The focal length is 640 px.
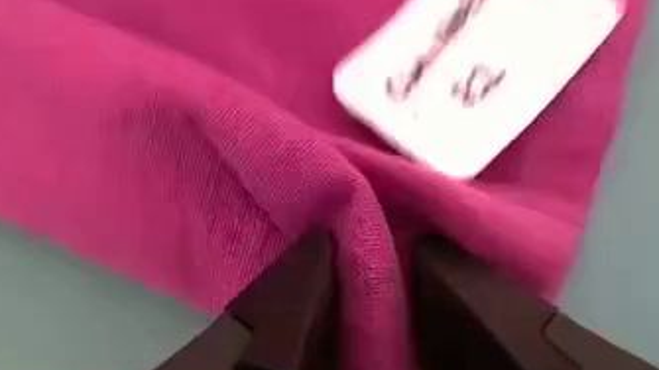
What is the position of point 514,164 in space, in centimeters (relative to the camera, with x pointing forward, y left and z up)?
(14.9, -4.2, 0.5)

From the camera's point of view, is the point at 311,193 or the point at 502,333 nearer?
the point at 502,333

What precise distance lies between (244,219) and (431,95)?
0.051 metres

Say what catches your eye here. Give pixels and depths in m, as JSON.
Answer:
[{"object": "white tag", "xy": [479, 44], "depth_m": 0.149}]

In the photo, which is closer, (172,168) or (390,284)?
(390,284)

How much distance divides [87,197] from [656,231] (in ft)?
0.445

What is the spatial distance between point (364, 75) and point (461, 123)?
0.025 metres

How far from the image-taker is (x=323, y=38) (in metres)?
0.156

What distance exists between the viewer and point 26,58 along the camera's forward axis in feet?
0.517

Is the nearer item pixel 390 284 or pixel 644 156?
pixel 390 284

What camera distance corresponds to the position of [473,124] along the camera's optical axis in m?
0.144

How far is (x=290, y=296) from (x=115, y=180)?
0.089m

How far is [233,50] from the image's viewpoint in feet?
0.518

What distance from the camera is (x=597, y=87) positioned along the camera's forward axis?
0.150 meters

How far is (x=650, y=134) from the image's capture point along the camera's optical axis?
0.155 meters

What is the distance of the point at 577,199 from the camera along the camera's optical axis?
0.486 feet

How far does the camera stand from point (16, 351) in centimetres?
15.5

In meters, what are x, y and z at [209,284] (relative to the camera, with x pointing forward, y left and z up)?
(0.146, 0.028, -0.023)
